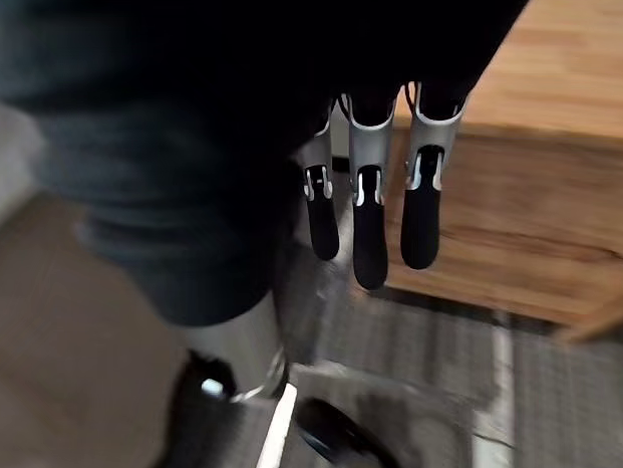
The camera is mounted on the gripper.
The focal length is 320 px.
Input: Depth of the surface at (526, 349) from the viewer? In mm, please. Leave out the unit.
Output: 809
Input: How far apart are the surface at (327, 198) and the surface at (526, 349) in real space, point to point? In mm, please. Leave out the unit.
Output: 897
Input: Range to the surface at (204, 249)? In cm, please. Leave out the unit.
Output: 10.7
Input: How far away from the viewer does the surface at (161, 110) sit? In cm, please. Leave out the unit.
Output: 7.4
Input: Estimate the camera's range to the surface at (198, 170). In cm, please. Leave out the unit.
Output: 8.9
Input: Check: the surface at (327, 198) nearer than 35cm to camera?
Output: Yes
